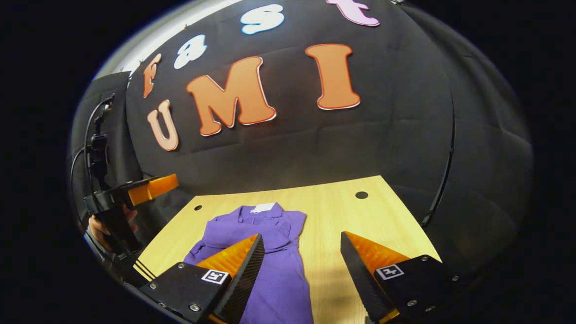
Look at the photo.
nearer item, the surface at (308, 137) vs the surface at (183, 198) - the surface at (308, 137)
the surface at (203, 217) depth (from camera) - 65.2cm
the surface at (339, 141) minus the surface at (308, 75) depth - 13.3cm
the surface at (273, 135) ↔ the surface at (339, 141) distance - 26.1cm
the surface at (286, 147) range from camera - 64.8cm
